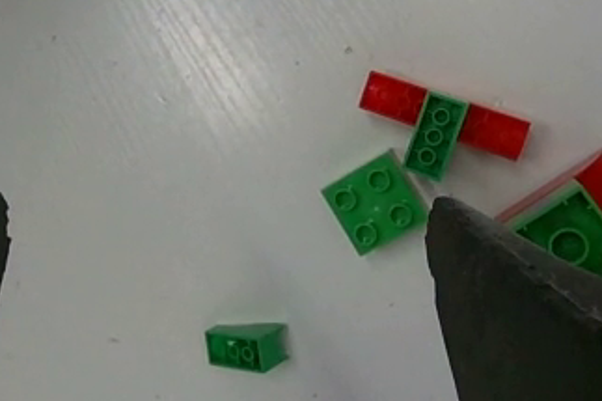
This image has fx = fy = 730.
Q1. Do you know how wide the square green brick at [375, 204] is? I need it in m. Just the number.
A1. 0.032

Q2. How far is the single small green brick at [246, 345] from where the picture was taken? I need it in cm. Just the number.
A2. 31.8

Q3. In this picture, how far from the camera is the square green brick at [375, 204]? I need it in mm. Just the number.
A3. 293

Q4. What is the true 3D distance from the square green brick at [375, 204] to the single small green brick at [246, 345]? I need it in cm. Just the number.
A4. 8.6

